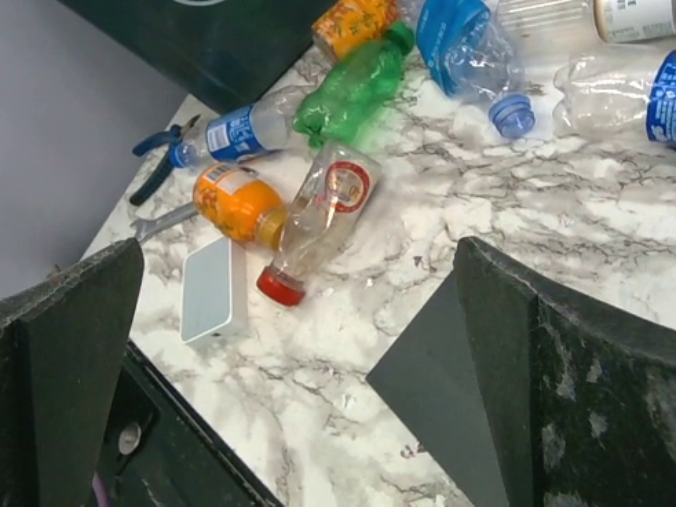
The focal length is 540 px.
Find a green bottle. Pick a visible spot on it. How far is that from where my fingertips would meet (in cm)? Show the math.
Where the fingertips would meet: at (295, 251), depth ~ 14.9 cm
Green bottle: at (362, 80), depth ~ 51.1 cm
Ahead = object depth - fingertip depth = 51.1 - 14.9 = 36.2 cm
Right of the fingertips ~ 4.9 cm
Down from the fingertips ~ -11.3 cm
Total distance = sqrt(ahead**2 + right**2 + down**2) = sqrt(36.2**2 + 4.9**2 + (-11.3)**2) = 38.2 cm
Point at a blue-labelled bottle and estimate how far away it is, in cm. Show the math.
Position in the image: (467, 51)
Edges: (439, 85), (507, 40)
Size in pixels = sqrt((507 - 439)**2 + (85 - 40)**2) = 82 px
Physical size ~ 7.1 cm
Depth = focal length * physical size / size in pixels = 540 * 7.1 / 82 = 46.8 cm
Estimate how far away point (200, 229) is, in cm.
63.3
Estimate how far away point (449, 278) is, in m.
0.377
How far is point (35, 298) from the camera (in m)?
0.103
